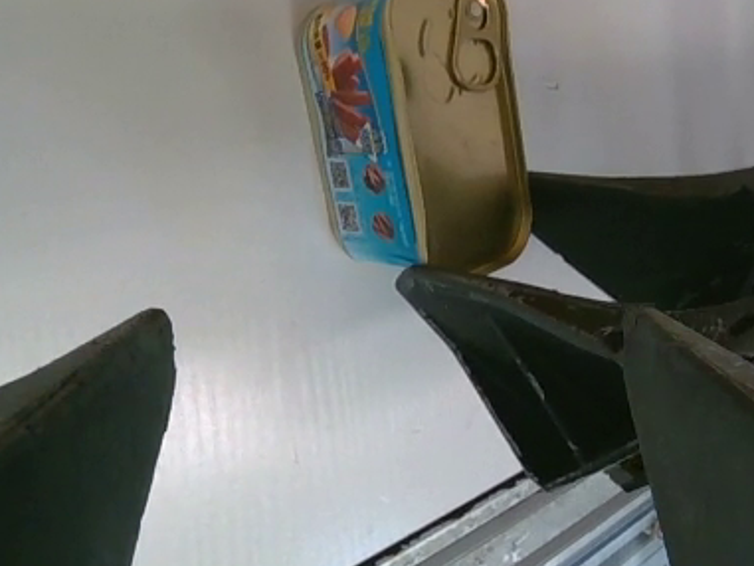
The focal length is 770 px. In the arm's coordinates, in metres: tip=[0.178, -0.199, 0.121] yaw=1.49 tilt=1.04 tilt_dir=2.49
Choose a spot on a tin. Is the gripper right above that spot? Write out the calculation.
Tin: pixel (404, 62)
Where the gripper would land: (146, 278)
Gap right in the picture ≈ 0.063 m
Gap up in the picture ≈ 0.065 m
Picture right, in the arm's axes = (cos(yaw), sin(yaw)) = (cos(1.49), sin(1.49)) = (0.081, 0.997)
Picture up, in the arm's axes = (-sin(yaw), cos(yaw)) = (-0.997, 0.081)
Move = gap right × picture right + gap up × picture up = 0.063 × (0.081, 0.997) + 0.065 × (-0.997, 0.081) = (-0.060, 0.068) m
New position = tip + move = (0.178, -0.199) + (-0.060, 0.068) = (0.118, -0.131) m
Distance to move = √((-0.060)² + 0.068²) = 0.091 m
Lined up (within 0.02 m)? 0.091 ≥ 0.02, so no
